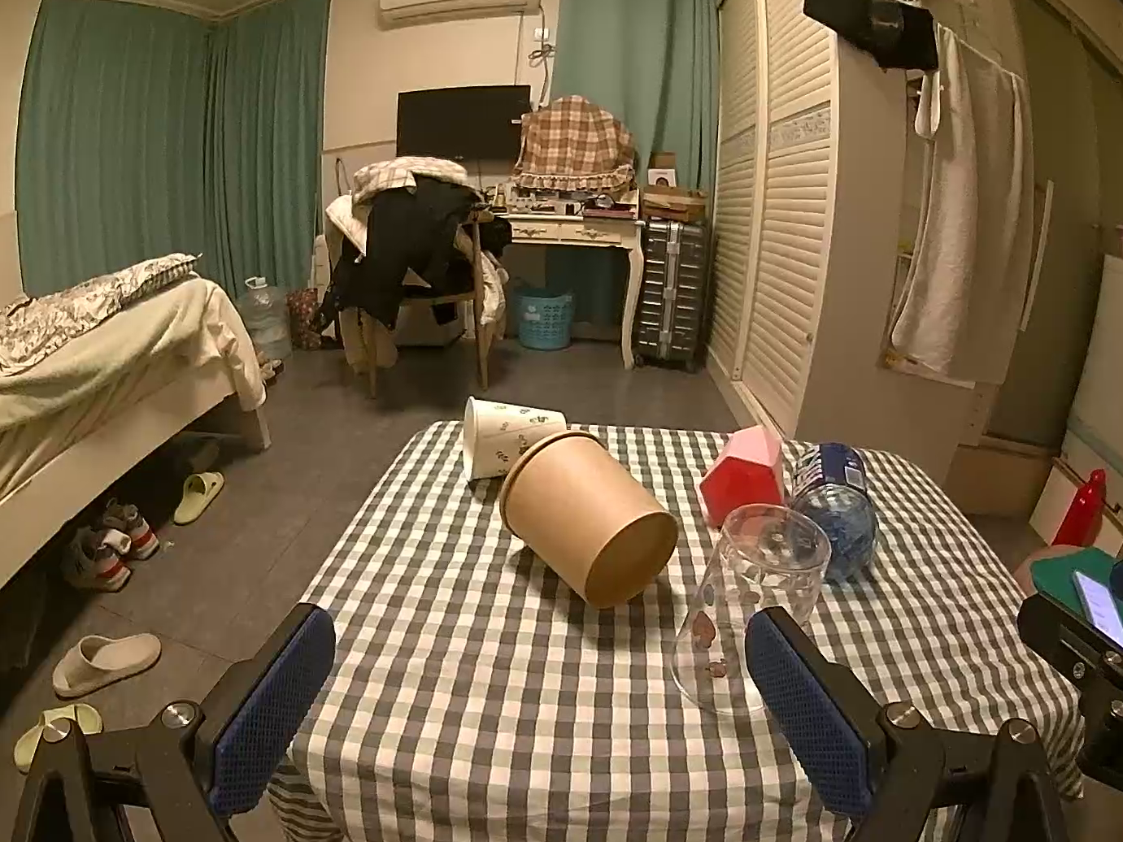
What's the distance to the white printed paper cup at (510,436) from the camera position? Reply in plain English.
It's roughly 0.410 metres from the lens.
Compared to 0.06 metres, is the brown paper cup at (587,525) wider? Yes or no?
Yes.
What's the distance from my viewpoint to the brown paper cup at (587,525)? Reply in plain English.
I'd say 0.279 metres.
